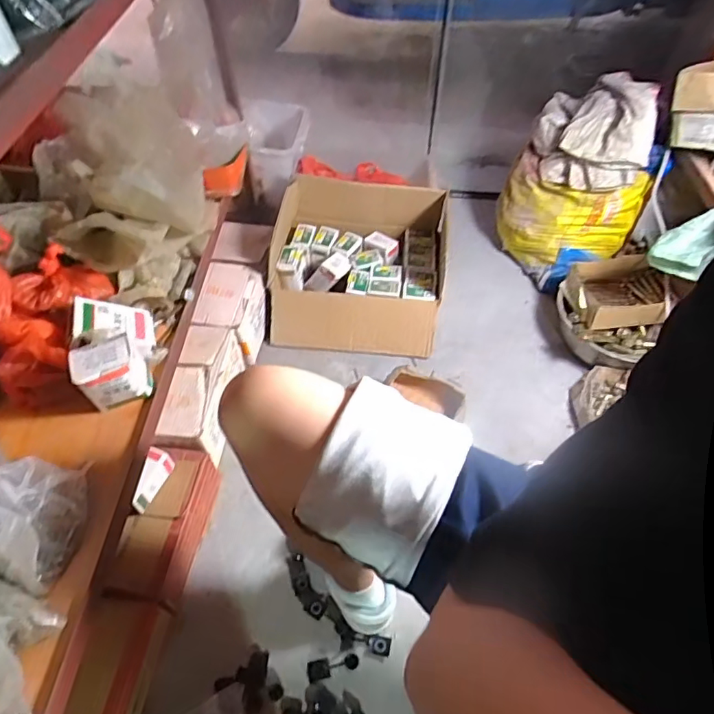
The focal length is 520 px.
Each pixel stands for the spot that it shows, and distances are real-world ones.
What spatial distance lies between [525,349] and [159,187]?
791 millimetres

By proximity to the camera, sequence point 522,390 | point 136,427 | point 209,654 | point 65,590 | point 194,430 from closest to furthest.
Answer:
point 65,590 < point 136,427 < point 209,654 < point 194,430 < point 522,390

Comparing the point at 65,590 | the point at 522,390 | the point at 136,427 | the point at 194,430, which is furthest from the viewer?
the point at 522,390

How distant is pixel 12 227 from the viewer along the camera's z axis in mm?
744

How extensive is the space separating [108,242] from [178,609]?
0.58 metres

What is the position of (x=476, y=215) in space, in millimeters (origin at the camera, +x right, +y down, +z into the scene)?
(330, -389, 1427)

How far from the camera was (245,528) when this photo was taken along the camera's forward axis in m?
0.92

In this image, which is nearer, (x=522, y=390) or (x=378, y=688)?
(x=378, y=688)

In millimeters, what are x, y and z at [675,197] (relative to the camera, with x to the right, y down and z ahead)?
(689, -346, 1121)

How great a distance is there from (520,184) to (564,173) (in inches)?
4.82

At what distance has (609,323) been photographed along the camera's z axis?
3.330ft

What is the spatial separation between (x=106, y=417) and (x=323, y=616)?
0.45m

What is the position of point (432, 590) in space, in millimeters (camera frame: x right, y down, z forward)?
(73, 226, 502)

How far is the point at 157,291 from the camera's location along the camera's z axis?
781mm

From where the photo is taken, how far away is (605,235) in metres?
1.15

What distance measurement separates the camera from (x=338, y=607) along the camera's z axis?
0.81 metres

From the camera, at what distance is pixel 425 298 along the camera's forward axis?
1.13 m

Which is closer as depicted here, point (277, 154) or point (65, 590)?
point (65, 590)

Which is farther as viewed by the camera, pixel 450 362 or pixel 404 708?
pixel 450 362

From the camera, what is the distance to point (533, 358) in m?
1.11

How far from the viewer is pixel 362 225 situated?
1281 millimetres

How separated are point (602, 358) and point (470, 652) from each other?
37.47 inches

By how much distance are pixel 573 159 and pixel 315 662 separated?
1012 millimetres
